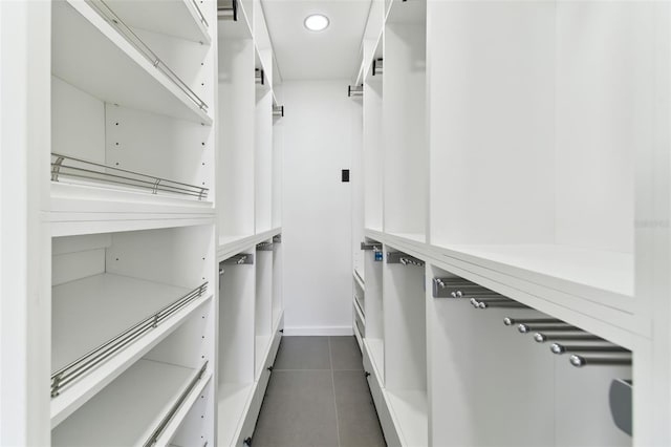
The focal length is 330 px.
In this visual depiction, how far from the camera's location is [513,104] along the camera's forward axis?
988 mm

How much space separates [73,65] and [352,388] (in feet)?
7.02

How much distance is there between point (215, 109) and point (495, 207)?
3.07 feet

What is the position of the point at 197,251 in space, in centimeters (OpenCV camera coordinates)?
(-45, 9, 109)

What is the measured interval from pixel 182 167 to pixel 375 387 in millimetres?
1537

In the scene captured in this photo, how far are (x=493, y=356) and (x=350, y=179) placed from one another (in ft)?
7.75

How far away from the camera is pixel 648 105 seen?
0.33 metres

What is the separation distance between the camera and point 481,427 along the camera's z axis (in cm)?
96

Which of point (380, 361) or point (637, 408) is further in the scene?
point (380, 361)

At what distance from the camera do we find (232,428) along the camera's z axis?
1.35 meters

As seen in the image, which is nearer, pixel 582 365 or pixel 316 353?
pixel 582 365

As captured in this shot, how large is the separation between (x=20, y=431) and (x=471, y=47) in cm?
123

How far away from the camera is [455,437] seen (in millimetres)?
954

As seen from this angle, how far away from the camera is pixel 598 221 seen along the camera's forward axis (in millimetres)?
865

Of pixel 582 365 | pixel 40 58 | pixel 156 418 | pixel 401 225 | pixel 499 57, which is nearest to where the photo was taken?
pixel 40 58

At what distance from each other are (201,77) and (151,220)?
0.61 meters

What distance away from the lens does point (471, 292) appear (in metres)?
0.90

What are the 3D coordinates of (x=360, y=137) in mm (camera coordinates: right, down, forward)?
(232, -804, 3141)

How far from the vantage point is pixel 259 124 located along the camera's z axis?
2406mm

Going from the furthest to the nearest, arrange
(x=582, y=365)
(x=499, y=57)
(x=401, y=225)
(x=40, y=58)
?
(x=401, y=225) → (x=499, y=57) → (x=582, y=365) → (x=40, y=58)

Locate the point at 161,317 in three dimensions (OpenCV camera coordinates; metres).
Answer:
(-0.43, 0.23, 0.82)

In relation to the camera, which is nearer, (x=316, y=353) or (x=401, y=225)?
(x=401, y=225)

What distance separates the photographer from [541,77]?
3.26ft
